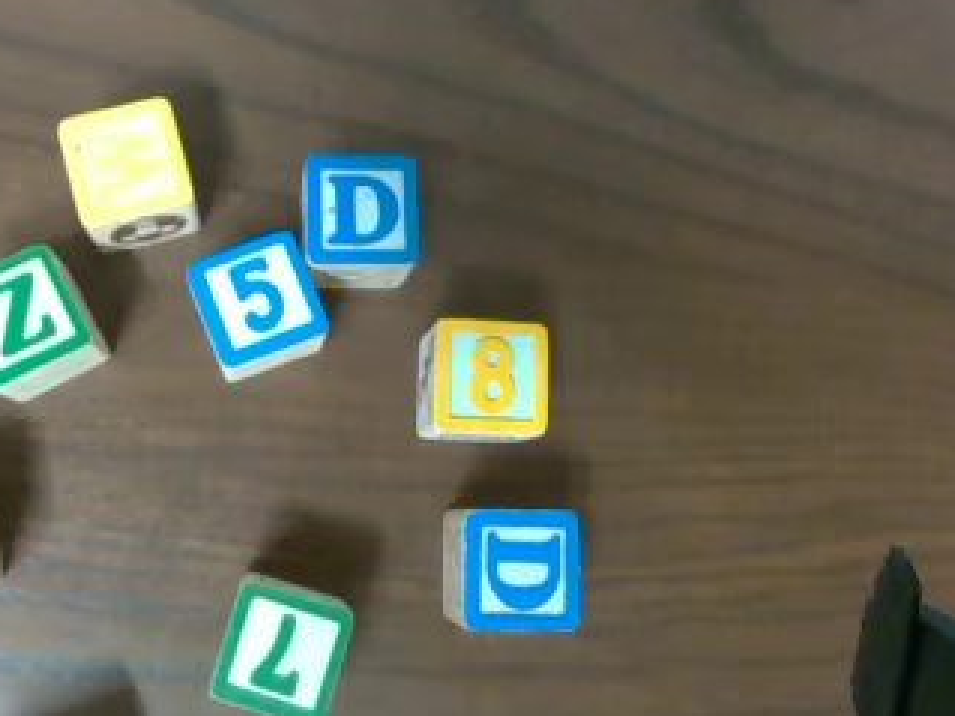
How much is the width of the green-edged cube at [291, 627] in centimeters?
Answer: 3.0 centimetres
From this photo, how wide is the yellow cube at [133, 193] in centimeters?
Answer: 3.0 centimetres
